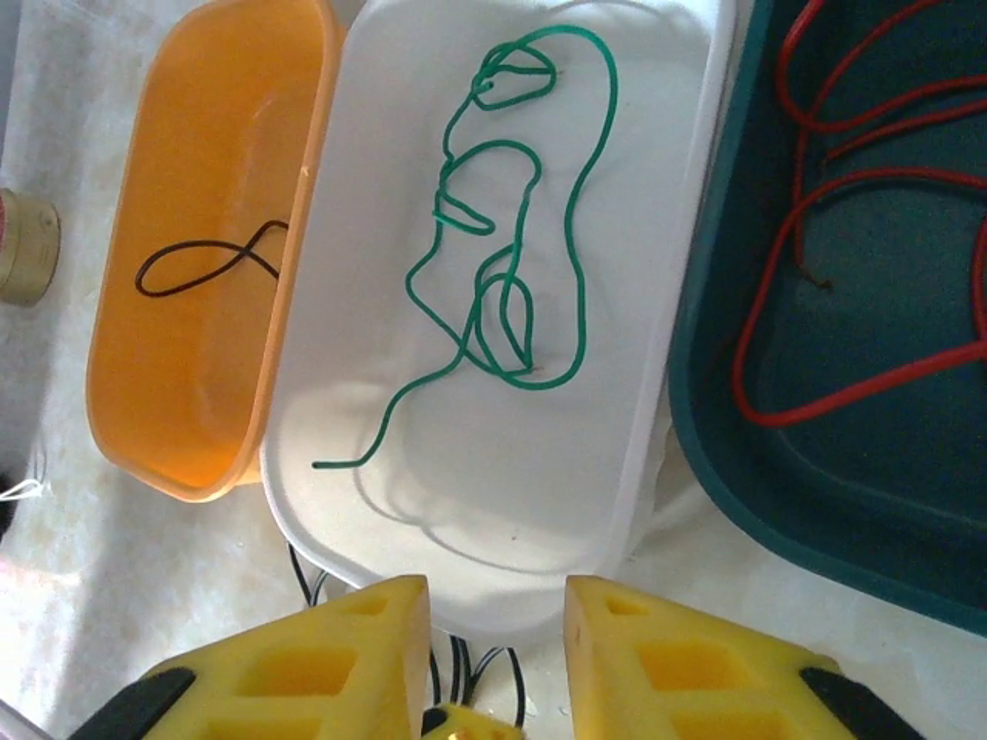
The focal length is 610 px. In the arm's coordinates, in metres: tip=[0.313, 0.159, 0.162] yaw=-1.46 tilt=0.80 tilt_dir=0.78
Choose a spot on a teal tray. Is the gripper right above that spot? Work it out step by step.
Teal tray: at (895, 463)
Where the gripper would land: (718, 525)
Offset right in the picture: about 0.057 m
Offset up in the picture: about 0.021 m
Picture right, in the arm's axes = (cos(yaw), sin(yaw)) = (cos(-1.46), sin(-1.46)) = (0.111, -0.994)
Picture up, in the arm's axes = (-sin(yaw), cos(yaw)) = (0.994, 0.111)
Move = offset right * picture right + offset up * picture up = 0.057 * (0.111, -0.994) + 0.021 * (0.994, 0.111) = (0.027, -0.054) m
New position = tip + move = (0.313, 0.159) + (0.027, -0.054) = (0.340, 0.105) m
Length of the move = sqrt(0.027^2 + (-0.054)^2) = 0.060 m
Lined up (within 0.02 m)? 0.060 >= 0.02, so no
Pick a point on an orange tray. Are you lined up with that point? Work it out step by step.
Orange tray: at (232, 170)
Where the gripper would land: (718, 525)
Offset right in the picture: about -0.281 m
Offset up in the picture: about 0.209 m
Picture right, in the arm's axes = (cos(yaw), sin(yaw)) = (cos(-1.46), sin(-1.46)) = (0.111, -0.994)
Picture up, in the arm's axes = (-sin(yaw), cos(yaw)) = (0.994, 0.111)
Move = offset right * picture right + offset up * picture up = -0.281 * (0.111, -0.994) + 0.209 * (0.994, 0.111) = (0.177, 0.303) m
New position = tip + move = (0.313, 0.159) + (0.177, 0.303) = (0.490, 0.462) m
Length of the move = sqrt(0.177^2 + 0.303^2) = 0.351 m
Lined up (within 0.02 m)? 0.351 >= 0.02, so no
